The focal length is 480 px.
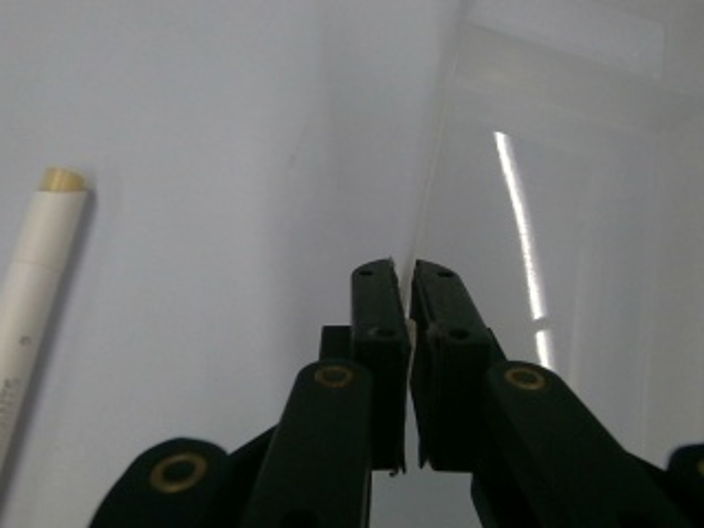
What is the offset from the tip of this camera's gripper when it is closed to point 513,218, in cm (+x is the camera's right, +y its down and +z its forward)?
(3.0, -1.7, 0.3)

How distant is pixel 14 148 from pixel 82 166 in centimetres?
2.0

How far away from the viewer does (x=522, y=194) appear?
119 mm

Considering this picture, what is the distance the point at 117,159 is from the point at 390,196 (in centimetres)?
9.0

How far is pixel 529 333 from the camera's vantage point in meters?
0.109

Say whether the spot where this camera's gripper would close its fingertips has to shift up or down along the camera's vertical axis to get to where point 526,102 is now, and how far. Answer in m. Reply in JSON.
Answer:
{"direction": "up", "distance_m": 0.050}

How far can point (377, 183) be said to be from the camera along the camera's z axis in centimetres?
16.9

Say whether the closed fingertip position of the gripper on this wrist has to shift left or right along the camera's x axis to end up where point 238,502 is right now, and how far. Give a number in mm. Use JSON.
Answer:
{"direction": "left", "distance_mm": 24}

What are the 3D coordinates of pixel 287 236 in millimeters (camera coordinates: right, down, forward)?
(-21, -9, 158)

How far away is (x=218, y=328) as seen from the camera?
146 millimetres

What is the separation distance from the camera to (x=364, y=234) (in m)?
0.164

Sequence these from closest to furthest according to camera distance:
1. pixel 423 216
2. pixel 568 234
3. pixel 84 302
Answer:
pixel 568 234 < pixel 84 302 < pixel 423 216

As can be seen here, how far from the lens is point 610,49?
0.138m

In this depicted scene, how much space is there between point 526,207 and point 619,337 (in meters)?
0.038

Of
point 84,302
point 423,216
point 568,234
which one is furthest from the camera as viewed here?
point 423,216

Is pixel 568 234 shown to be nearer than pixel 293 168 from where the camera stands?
Yes

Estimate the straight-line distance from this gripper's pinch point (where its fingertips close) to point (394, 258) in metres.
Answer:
0.053

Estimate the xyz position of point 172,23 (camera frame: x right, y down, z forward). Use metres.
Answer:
(-0.062, -0.084, 0.166)

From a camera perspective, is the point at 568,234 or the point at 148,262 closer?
the point at 568,234

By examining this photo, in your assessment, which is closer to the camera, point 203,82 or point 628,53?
point 628,53

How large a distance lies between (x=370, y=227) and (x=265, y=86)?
0.062 m

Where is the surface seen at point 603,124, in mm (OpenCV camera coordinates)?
(70, -39, 132)

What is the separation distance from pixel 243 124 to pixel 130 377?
0.088 m

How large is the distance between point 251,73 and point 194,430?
0.392ft

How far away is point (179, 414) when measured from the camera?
13.8 centimetres

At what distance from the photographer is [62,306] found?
5.44 inches

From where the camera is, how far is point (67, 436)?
131 mm
